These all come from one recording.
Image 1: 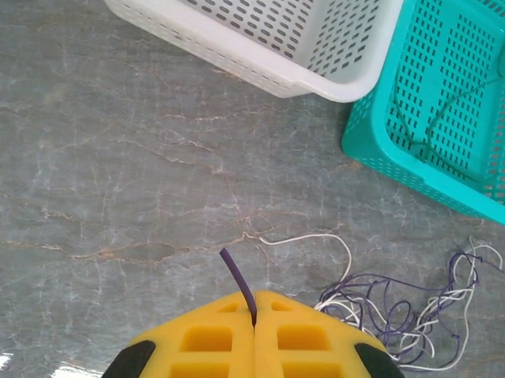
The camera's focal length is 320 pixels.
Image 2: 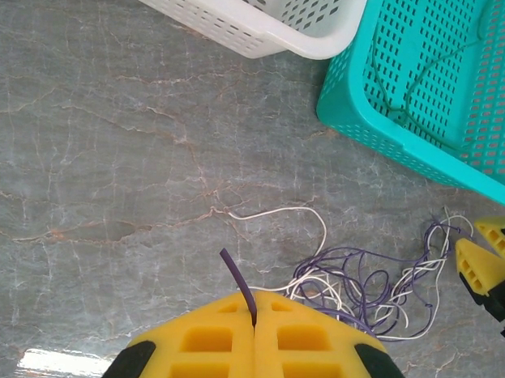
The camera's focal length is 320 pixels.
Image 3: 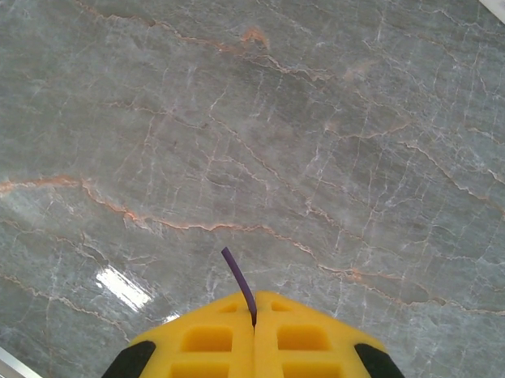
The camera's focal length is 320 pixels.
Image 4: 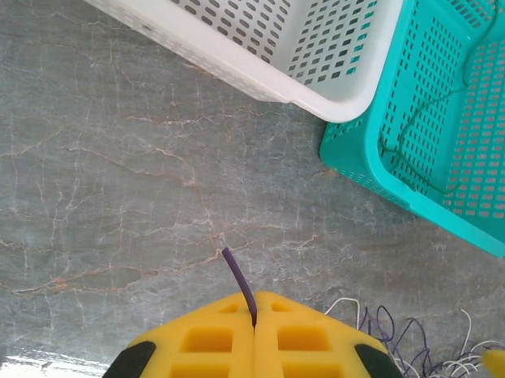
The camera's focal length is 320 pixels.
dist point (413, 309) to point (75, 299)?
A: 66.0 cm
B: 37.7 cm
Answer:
B
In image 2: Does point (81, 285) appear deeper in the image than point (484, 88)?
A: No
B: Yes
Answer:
A
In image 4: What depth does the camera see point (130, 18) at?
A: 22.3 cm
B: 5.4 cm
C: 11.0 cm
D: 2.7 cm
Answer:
A
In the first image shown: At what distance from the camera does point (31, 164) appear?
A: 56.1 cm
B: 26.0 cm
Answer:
B
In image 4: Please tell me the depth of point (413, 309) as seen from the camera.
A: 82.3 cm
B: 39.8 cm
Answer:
B
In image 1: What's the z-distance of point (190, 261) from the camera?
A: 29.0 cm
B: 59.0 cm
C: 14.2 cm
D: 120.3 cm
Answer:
A
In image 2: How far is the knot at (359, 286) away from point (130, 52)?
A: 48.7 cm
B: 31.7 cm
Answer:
B
